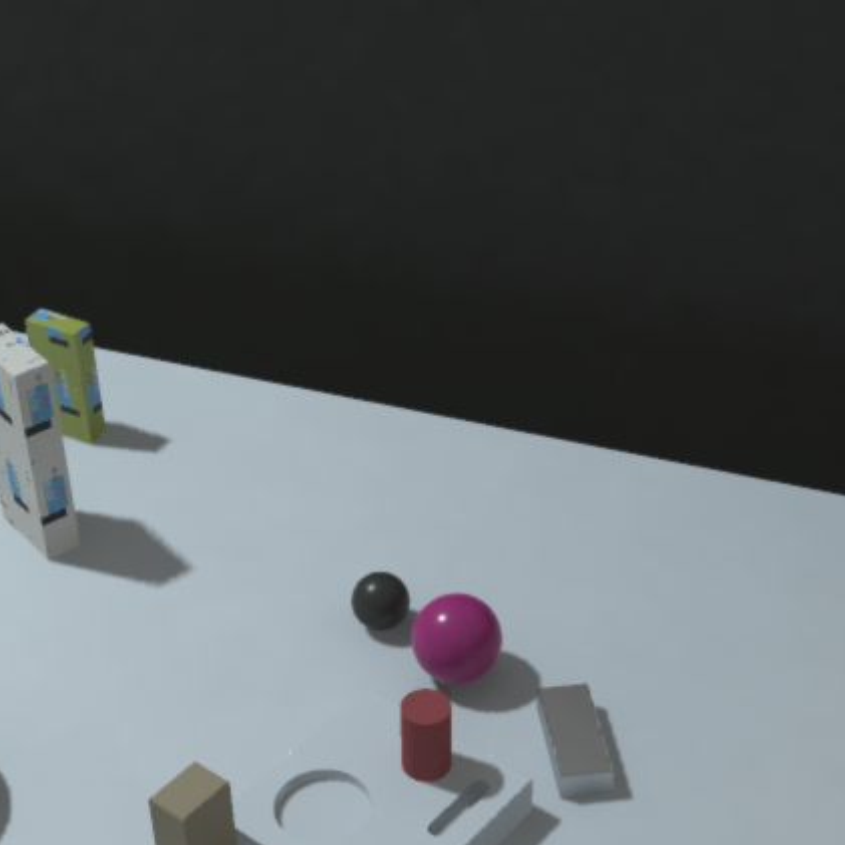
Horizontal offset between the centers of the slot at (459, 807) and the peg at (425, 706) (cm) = 3.5
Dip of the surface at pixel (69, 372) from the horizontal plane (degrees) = 89
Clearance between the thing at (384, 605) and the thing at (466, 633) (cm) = 1.9
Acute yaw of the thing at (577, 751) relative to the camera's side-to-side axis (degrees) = 83
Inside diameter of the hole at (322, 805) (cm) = 5.0
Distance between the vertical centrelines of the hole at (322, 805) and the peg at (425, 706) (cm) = 6.0
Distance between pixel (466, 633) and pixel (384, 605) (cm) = 6.8
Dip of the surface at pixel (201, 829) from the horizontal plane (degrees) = 90
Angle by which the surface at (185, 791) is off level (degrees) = 0
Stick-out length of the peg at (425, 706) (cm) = 4.1
